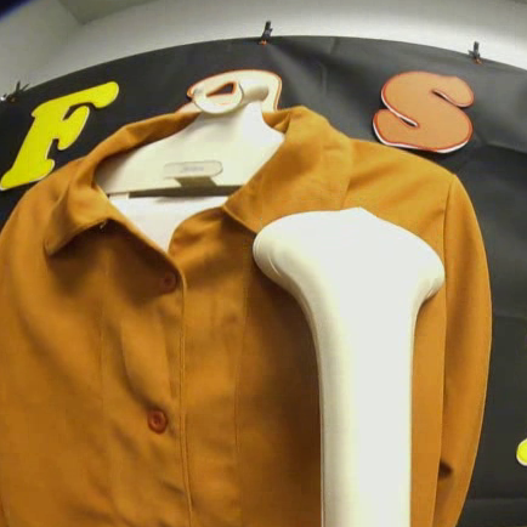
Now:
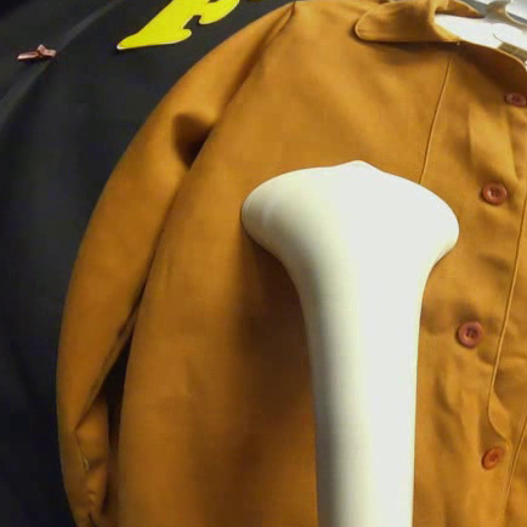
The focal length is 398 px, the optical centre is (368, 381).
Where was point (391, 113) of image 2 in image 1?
[69, 358]
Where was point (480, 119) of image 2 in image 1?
[131, 334]
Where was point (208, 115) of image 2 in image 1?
out of view
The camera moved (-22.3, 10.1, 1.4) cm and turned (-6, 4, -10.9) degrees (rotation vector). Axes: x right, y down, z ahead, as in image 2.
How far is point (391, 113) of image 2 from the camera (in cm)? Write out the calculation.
In image 1: (69, 358)
Lens distortion: too large to triangulate
Depth: about 18.1 cm
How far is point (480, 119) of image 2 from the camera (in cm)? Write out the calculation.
In image 1: (131, 334)
Lens distortion: too large to triangulate
Depth: about 18.7 cm
